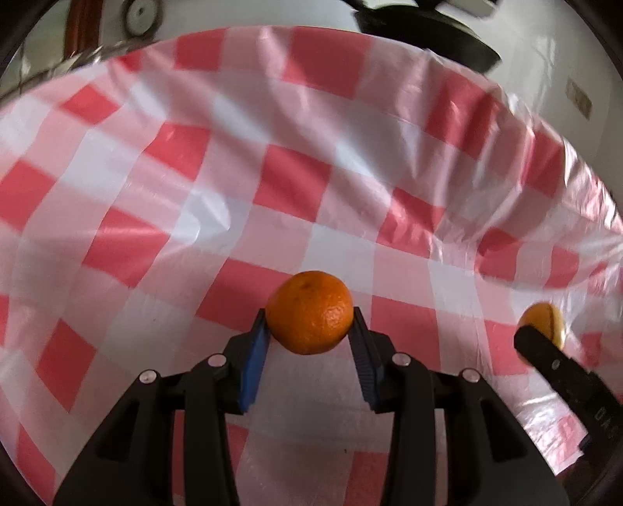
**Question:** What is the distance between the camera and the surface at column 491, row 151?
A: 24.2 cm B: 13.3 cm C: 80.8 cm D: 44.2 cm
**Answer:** B

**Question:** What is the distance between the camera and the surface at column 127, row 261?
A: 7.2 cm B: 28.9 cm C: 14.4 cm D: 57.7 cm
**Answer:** C

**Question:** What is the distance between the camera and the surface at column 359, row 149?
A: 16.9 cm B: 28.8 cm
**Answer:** A

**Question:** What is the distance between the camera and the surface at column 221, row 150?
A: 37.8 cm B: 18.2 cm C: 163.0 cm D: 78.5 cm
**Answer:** B

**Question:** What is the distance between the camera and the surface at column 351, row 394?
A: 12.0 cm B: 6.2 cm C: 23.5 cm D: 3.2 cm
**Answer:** A

